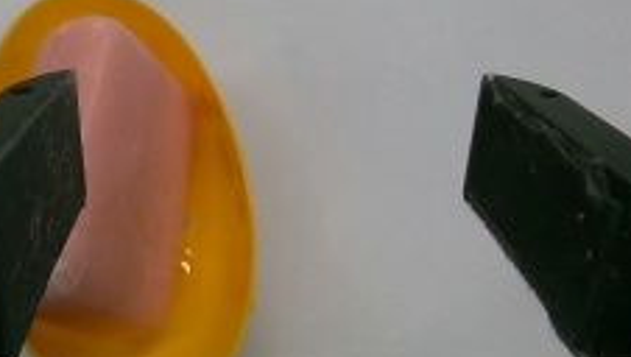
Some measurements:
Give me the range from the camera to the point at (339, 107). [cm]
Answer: 24
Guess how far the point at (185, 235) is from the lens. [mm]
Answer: 181
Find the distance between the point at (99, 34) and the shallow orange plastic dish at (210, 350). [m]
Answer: 0.09
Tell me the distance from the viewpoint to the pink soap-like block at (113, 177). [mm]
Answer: 149
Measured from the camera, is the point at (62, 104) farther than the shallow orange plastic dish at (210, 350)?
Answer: No
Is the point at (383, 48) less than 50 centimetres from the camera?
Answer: Yes
